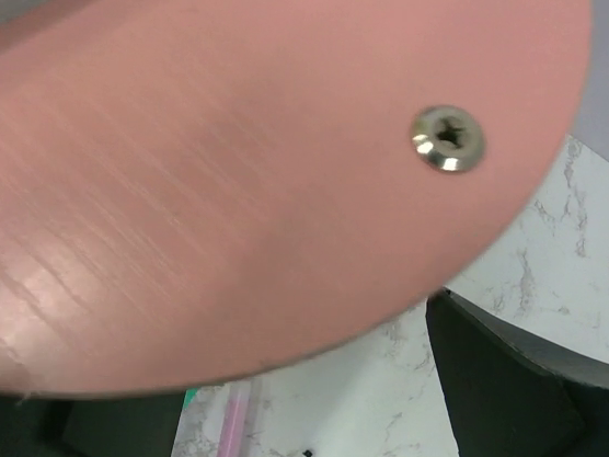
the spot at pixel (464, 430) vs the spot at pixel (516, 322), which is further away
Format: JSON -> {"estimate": "spot at pixel (516, 322)"}
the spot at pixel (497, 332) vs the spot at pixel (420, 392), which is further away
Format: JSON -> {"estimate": "spot at pixel (420, 392)"}
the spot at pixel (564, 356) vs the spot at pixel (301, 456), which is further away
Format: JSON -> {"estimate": "spot at pixel (301, 456)"}
